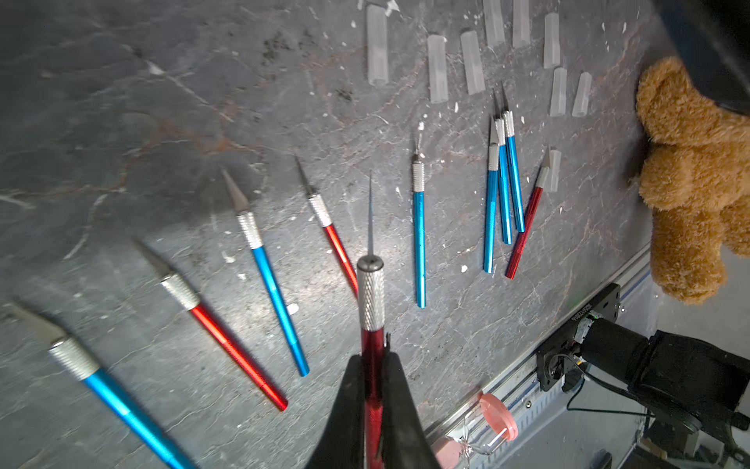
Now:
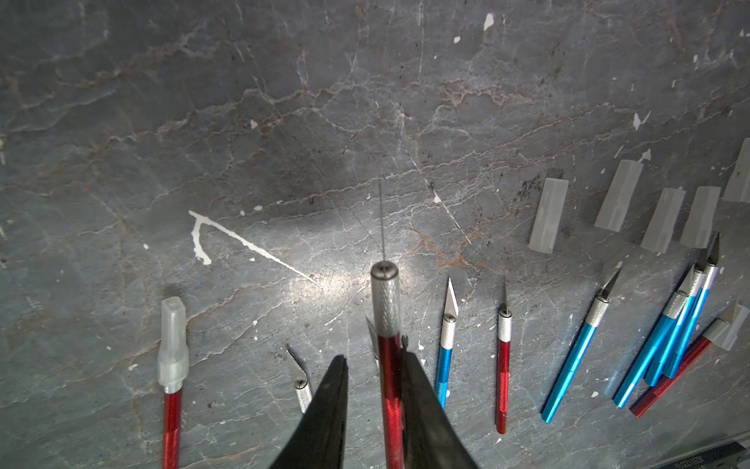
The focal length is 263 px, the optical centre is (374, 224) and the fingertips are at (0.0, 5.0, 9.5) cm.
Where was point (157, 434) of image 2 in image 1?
out of view
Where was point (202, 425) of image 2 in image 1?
out of view
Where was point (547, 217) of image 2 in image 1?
[314, 80]
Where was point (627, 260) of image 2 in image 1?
[427, 120]
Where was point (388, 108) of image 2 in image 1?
out of view
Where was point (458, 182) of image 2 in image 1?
[175, 46]
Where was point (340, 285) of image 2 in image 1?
[62, 200]
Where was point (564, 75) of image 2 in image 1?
out of view
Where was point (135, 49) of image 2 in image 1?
out of view
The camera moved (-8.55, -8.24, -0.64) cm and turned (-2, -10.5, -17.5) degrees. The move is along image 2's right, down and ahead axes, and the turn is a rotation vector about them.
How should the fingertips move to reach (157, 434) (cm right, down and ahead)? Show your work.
Match in image 1: out of view, so can't triangulate
Estimated depth: about 14.9 cm
Right of the camera: about -12.3 cm
Down from the camera: about 11.2 cm
From the fingertips = (right, down, depth) - fingertips = (-12.3, 11.2, 14.9) - (0.0, 5.0, 9.5) = (-12.3, 6.2, 5.4) cm
Between the fingers? no
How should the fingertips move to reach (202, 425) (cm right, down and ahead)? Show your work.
Match in image 1: out of view, so can't triangulate
Estimated depth: about 15.4 cm
Right of the camera: about -10.1 cm
Down from the camera: about 11.1 cm
From the fingertips = (right, down, depth) - fingertips = (-10.1, 11.1, 15.4) - (0.0, 5.0, 9.5) = (-10.1, 6.1, 5.9) cm
Between the fingers? no
